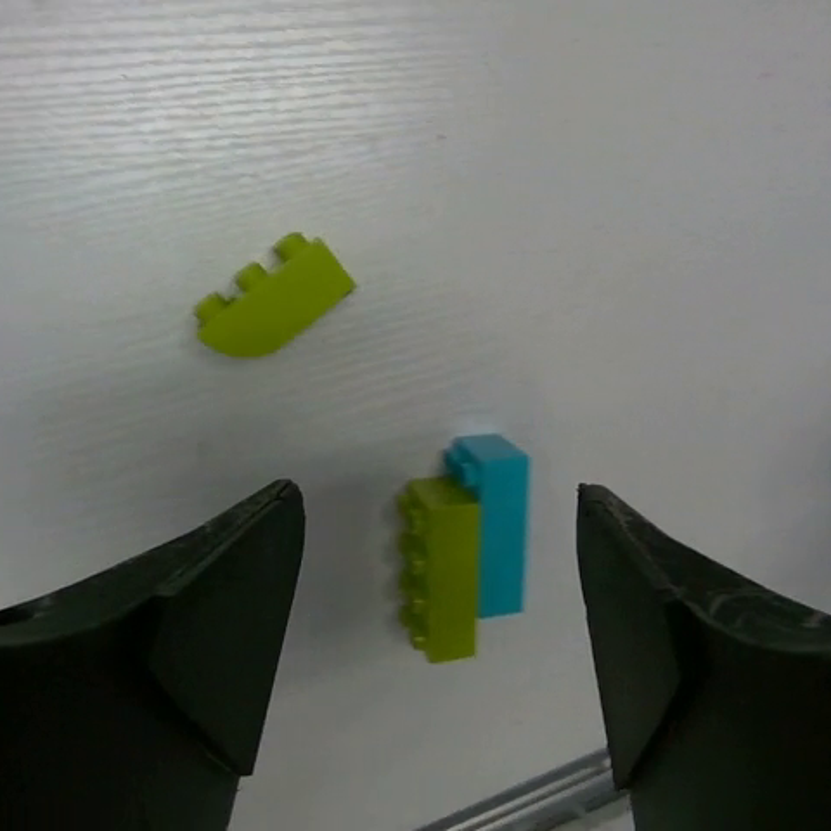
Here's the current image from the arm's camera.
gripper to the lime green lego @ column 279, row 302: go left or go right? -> Confirmed: left.
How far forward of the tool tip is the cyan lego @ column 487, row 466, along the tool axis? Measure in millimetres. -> Approx. 61 mm.
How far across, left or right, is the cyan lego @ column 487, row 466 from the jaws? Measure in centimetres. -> Estimate: 1.4 cm to the right.
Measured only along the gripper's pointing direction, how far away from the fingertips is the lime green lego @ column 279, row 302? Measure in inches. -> About 3.1 in, forward only.
